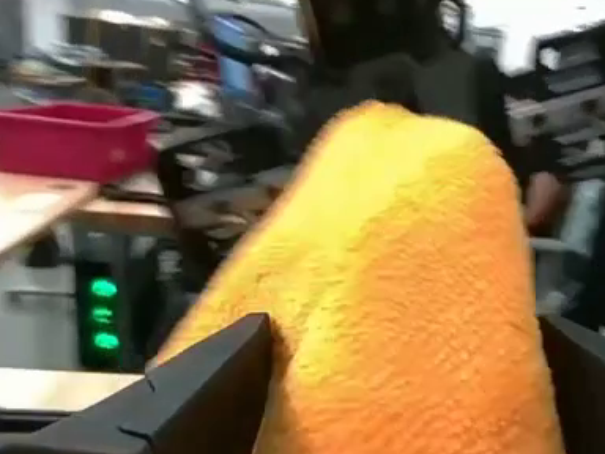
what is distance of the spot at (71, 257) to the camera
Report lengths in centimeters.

219.2 centimeters

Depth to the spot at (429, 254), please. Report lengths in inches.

3.8 inches

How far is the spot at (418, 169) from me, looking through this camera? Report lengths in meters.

0.108 meters

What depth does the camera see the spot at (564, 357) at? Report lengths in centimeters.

8.7 centimeters

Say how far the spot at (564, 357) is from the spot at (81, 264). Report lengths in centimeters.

229.1 centimeters

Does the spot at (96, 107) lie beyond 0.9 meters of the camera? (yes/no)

yes

